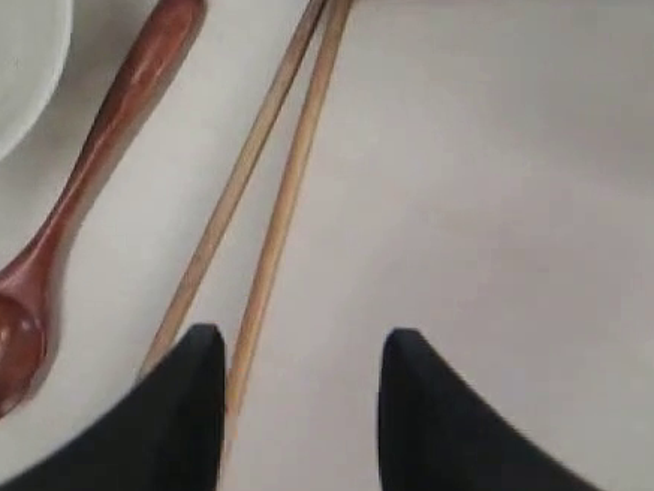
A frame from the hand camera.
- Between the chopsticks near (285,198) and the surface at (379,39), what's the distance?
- Roughly 67mm.
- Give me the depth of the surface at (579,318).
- Roughly 270mm.
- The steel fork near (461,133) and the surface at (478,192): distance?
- I can't answer that: there isn't a steel fork in the photo.
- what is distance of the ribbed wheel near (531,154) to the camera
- I can't find the ribbed wheel in this picture.
